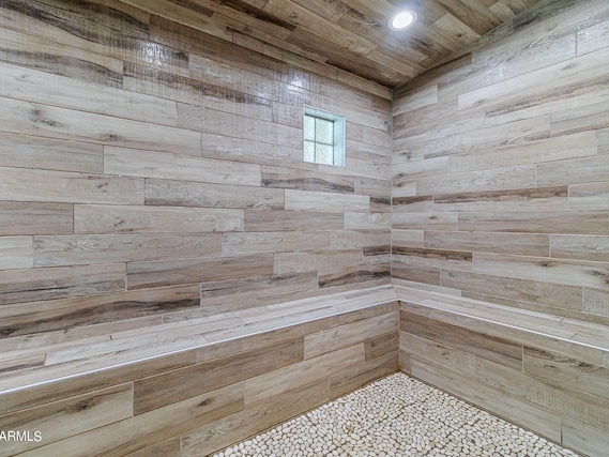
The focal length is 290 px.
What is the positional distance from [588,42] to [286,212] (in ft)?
6.91

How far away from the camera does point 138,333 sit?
1579 millimetres

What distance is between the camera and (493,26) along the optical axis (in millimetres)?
2038

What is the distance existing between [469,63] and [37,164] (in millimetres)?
2851

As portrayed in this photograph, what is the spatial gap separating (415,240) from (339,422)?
5.12 feet

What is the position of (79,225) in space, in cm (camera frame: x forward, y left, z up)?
(149, 115, 2)

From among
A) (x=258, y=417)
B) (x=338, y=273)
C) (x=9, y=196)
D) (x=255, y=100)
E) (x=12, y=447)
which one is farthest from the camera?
(x=338, y=273)

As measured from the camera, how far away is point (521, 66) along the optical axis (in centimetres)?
195

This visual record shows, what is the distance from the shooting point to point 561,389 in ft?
5.10

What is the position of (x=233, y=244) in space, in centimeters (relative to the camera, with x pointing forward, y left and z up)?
(192, 47, -11)

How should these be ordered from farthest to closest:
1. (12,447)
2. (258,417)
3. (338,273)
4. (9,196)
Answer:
(338,273) > (258,417) > (9,196) > (12,447)

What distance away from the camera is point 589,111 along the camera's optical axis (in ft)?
5.51

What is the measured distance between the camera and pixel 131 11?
5.28 feet

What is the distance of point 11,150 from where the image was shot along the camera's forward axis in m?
1.35

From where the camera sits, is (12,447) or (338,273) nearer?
(12,447)

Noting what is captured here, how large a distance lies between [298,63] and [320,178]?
870 mm

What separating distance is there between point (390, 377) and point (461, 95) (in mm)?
2278

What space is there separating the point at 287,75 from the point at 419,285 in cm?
204

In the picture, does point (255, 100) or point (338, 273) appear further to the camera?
point (338, 273)

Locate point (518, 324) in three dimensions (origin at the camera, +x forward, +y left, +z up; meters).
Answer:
(1.75, -1.31, -0.59)

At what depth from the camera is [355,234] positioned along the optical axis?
99.1 inches

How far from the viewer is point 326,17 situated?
1849 millimetres

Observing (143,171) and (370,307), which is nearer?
(143,171)
